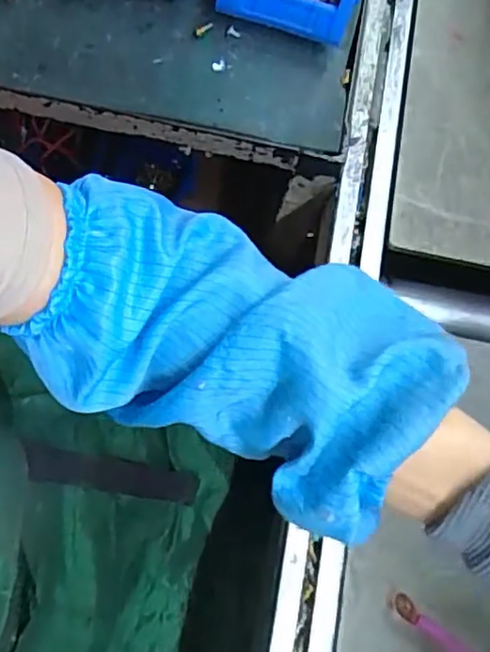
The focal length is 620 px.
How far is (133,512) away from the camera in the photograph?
543mm

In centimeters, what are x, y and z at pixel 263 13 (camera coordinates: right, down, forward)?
(1.6, -25.3, 47.0)

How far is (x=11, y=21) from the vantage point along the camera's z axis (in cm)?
47.8

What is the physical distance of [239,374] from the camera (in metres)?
0.291

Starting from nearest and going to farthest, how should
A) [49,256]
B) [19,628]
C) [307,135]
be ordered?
[49,256], [19,628], [307,135]

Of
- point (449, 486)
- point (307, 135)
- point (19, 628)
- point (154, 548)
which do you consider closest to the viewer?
point (449, 486)

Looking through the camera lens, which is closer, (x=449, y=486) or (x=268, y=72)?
(x=449, y=486)

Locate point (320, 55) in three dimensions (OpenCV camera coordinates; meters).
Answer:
(0.063, -0.224, 0.491)

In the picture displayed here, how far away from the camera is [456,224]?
19.58 inches

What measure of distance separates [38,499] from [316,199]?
328 mm

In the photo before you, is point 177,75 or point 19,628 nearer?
point 19,628

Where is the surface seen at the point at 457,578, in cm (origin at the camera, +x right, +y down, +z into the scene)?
(14.1, 16.5, 45.9)

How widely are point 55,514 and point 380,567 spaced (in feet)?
0.760

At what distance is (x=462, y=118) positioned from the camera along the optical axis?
516 mm

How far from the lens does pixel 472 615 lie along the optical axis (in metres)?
0.457

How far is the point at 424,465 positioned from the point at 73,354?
164mm

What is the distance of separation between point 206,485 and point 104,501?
0.091 metres

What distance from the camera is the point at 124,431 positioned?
52.2 cm

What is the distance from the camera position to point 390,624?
0.452 m

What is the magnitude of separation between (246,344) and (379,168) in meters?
0.290

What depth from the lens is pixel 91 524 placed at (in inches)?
19.61

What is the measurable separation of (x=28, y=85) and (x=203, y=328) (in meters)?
0.298

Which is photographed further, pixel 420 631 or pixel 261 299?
pixel 420 631
